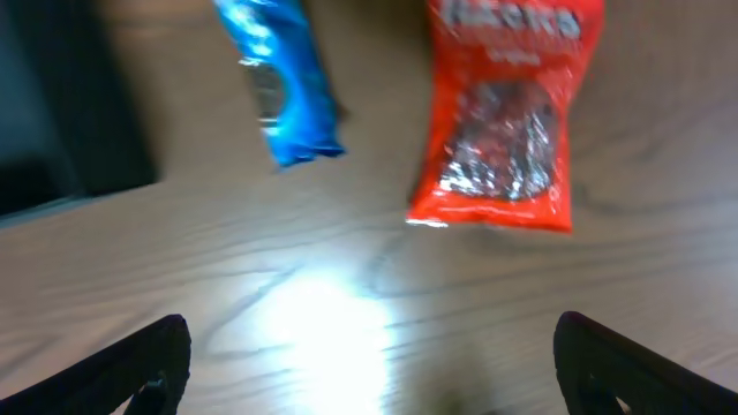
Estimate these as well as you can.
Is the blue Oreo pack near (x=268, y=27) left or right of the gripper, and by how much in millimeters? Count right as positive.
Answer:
-55
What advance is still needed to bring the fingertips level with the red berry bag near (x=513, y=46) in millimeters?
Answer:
173
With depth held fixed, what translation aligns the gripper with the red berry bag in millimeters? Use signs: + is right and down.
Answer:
+88, -65
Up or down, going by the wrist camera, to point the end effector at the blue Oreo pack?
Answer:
up
